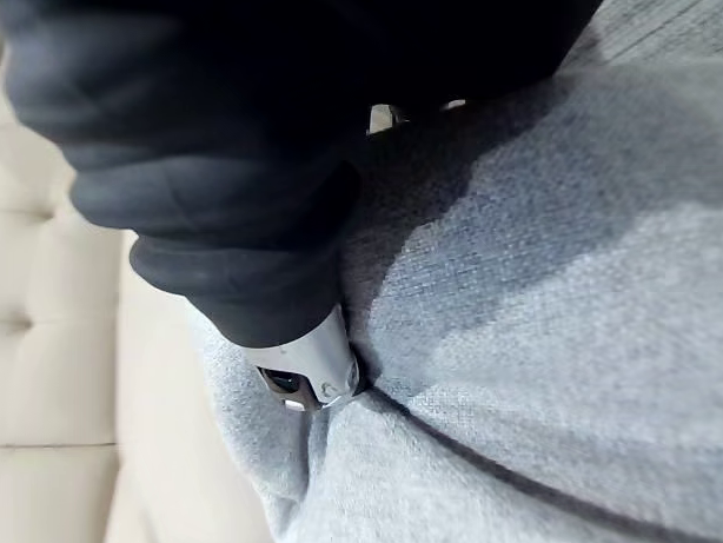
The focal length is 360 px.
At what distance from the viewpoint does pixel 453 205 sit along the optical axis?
6.6 cm

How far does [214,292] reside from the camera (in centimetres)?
6.6

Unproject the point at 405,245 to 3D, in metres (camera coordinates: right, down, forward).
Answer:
(0.009, -0.005, 0.073)

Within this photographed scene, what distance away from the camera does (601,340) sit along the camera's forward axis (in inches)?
2.39

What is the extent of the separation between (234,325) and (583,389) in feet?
0.223

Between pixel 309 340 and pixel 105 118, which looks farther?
pixel 309 340

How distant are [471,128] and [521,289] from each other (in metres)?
0.029

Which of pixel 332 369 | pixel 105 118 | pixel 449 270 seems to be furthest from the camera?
pixel 332 369

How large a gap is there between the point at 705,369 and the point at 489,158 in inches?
1.74

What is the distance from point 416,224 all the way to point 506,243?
18 mm

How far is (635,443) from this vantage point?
0.189ft

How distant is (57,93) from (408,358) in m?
0.074

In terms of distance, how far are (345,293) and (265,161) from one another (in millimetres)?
48

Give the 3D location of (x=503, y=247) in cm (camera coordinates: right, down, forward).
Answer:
(2.5, -0.4, 6.2)

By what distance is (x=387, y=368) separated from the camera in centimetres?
8.7

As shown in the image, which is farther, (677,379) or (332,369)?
(332,369)

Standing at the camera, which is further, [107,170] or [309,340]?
[309,340]

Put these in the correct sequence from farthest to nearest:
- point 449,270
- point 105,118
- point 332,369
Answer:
point 332,369 > point 449,270 > point 105,118

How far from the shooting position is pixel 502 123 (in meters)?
0.062

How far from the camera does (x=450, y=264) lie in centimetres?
6.7

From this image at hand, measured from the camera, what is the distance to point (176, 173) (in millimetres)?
49

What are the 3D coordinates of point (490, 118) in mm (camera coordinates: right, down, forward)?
(22, -26, 63)

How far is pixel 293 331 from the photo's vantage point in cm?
8.1
